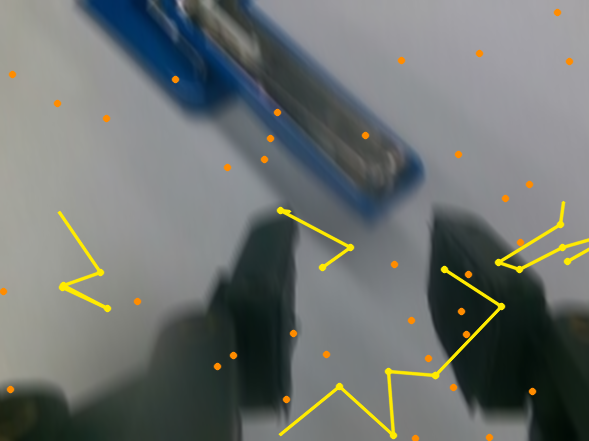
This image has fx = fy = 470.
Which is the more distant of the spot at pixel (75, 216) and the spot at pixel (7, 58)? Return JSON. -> {"value": "spot at pixel (7, 58)"}
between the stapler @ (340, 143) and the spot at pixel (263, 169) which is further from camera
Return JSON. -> {"value": "spot at pixel (263, 169)"}
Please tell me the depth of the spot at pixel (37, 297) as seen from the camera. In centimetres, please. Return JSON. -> {"value_cm": 15.9}
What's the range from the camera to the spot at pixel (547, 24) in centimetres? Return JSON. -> {"value_cm": 21.4}
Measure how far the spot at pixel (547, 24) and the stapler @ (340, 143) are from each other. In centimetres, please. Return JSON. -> {"value_cm": 14.7}
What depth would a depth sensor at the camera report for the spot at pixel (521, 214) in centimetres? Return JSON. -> {"value_cm": 17.4}
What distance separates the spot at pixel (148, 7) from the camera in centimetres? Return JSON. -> {"value_cm": 18.7}
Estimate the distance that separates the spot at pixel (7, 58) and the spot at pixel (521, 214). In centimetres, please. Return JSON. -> {"value_cm": 21.8}
